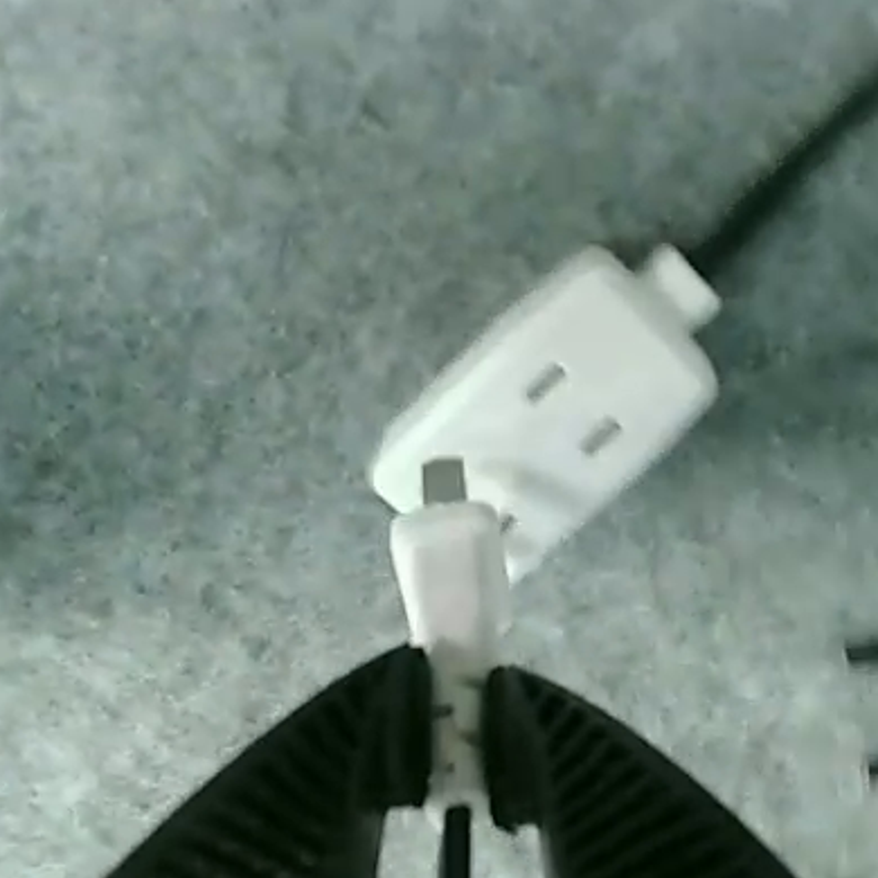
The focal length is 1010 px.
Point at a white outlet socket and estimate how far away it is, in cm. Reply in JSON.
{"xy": [559, 406], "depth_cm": 15.4}
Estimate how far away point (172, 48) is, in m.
0.147
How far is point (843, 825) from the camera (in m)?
0.218
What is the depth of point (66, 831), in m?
0.211
